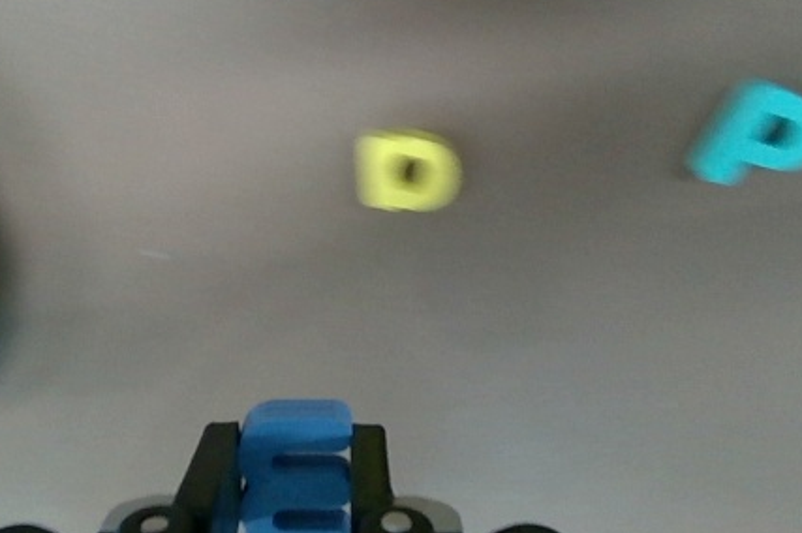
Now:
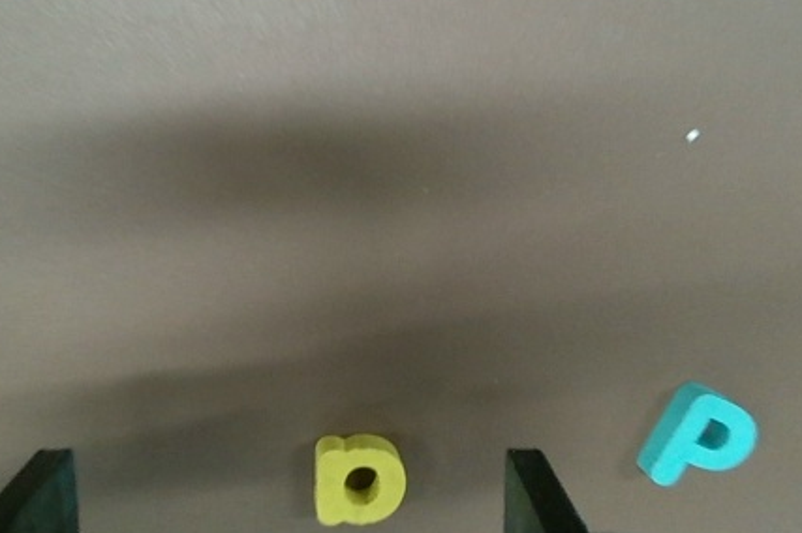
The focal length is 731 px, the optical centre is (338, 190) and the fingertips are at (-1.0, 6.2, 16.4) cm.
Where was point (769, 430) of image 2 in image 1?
out of view
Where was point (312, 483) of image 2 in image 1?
[359, 167]
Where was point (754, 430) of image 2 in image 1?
out of view
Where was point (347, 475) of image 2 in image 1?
[395, 163]
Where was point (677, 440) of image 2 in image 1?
[733, 138]
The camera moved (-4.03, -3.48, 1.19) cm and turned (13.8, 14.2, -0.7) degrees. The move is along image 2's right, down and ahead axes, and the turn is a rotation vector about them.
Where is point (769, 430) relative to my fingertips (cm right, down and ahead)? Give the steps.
Match in image 1: out of view, so can't triangulate
Depth ≈ 21.9 cm
Right of the camera ≈ 13.1 cm
Down from the camera ≈ 7.3 cm
From the fingertips = (right, down, depth) - fingertips = (13.1, 7.3, 21.9) - (-1.0, 6.2, 16.4) = (14.1, 1.1, 5.5) cm
Is that point where the fingertips would close? no
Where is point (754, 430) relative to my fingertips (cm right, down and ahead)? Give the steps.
Match in image 1: out of view, so can't triangulate
Depth ≈ 21.1 cm
Right of the camera ≈ 12.2 cm
Down from the camera ≈ 7.0 cm
From the fingertips = (right, down, depth) - fingertips = (12.2, 7.0, 21.1) - (-1.0, 6.2, 16.4) = (13.2, 0.8, 4.7) cm
Is that point where the fingertips would close? no
